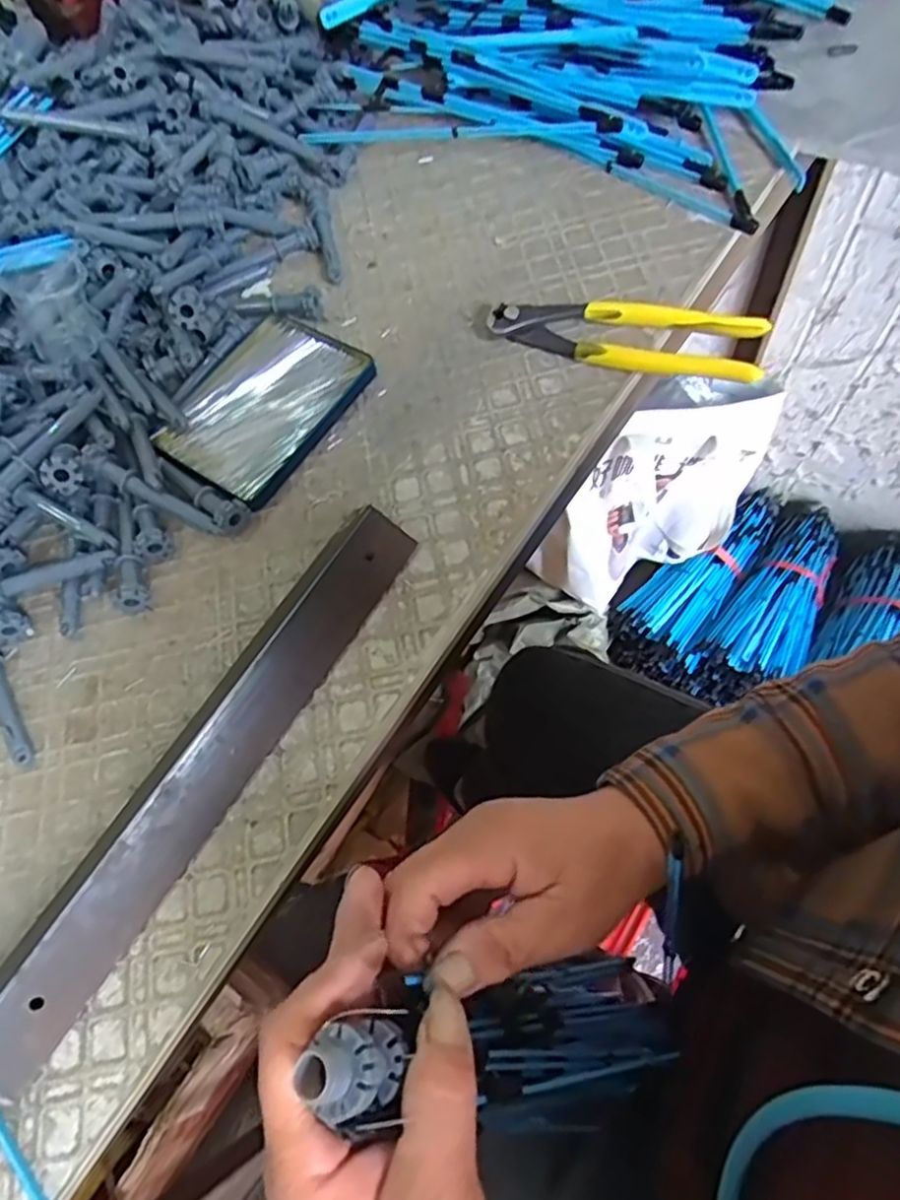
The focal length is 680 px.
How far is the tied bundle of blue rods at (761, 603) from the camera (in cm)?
98.2
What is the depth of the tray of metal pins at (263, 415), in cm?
44.7
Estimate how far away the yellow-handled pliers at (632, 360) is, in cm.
41.7
